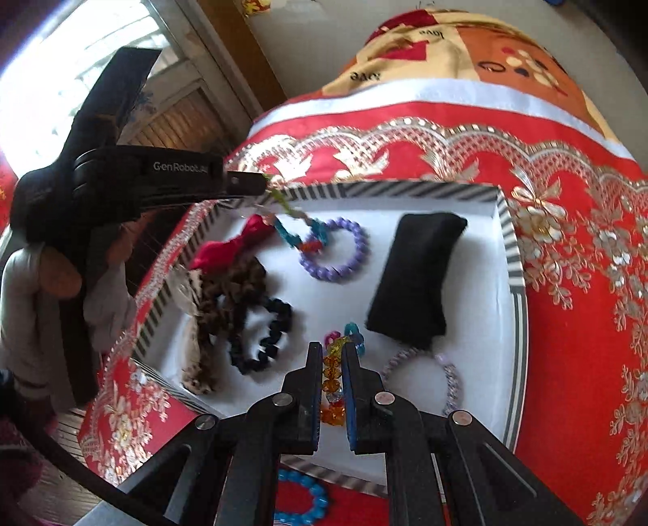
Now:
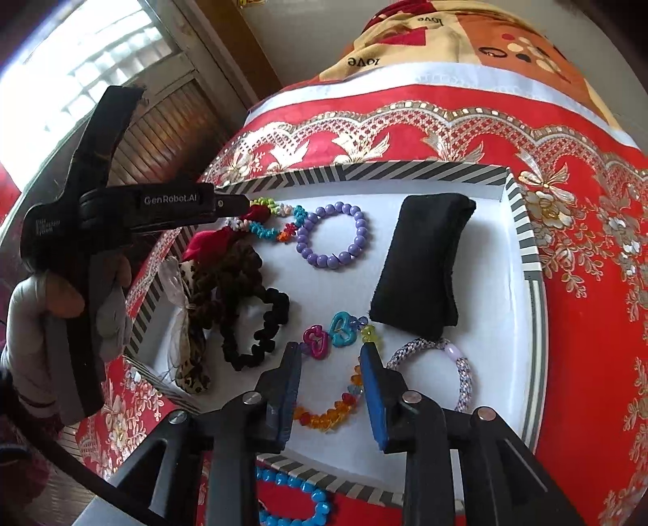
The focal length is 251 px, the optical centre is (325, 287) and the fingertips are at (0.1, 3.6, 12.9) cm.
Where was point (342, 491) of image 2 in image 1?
[338, 482]
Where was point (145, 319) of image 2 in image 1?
[153, 324]
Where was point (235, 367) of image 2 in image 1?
[241, 371]
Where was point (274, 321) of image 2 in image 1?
[278, 328]
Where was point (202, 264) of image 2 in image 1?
[209, 273]
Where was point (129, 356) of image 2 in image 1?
[136, 358]
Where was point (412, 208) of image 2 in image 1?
[407, 226]
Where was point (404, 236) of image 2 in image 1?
[399, 252]
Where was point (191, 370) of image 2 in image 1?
[199, 373]
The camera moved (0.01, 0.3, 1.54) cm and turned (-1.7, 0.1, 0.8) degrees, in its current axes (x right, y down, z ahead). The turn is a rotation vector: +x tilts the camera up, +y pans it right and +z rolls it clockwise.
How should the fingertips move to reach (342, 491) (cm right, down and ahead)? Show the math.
Match in image 1: (338, 482)
Lens distortion: too large to triangulate
Depth ≈ 8.7 cm
Right of the camera ≈ 0.8 cm
Down from the camera ≈ 9.4 cm
From the fingertips = (right, down, depth) − fingertips = (0.8, 9.4, 8.7) − (0.1, 3.6, 12.9) = (0.7, 5.8, -4.2) cm
Between the fingers? no
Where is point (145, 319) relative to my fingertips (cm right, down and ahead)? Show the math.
Match in image 1: (153, 324)
Lens distortion: too large to triangulate
Depth ≈ 21.7 cm
Right of the camera ≈ -19.4 cm
Down from the camera ≈ 3.4 cm
From the fingertips = (right, down, depth) − fingertips = (-19.4, 3.4, 21.7) − (0.1, 3.6, 12.9) = (-19.5, -0.2, 8.8) cm
Between the fingers? no
